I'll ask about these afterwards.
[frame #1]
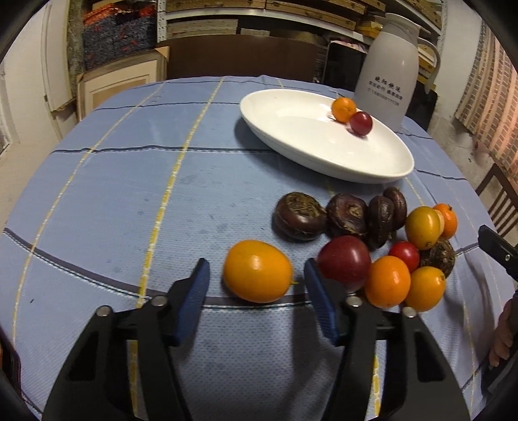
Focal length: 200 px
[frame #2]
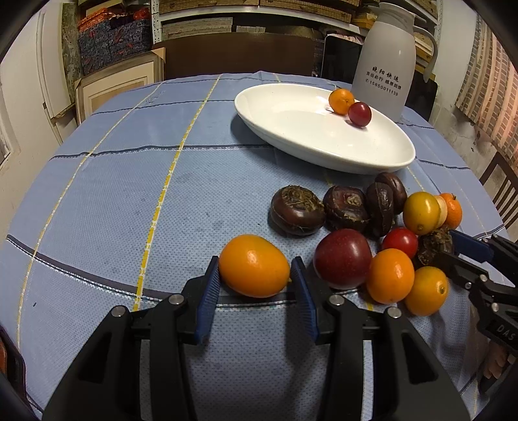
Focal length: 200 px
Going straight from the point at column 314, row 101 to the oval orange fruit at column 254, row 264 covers 33cm.
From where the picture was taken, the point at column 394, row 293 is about 9cm away.
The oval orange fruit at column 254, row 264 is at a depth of 10cm.
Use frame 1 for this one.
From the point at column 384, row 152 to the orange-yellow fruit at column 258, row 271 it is 28cm.
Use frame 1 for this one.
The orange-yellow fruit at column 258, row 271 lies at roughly 10cm from the camera.
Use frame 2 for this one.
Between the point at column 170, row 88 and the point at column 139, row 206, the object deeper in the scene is the point at column 170, row 88.
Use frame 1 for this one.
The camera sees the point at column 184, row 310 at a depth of 7cm.
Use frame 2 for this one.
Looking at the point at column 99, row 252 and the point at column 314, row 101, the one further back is the point at column 314, row 101.
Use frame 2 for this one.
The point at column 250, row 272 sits 10cm from the camera.
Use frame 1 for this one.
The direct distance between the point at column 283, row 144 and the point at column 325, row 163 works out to 4cm.
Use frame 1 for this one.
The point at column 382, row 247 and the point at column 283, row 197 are 10cm apart.
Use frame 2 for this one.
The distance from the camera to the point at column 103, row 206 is 15cm.
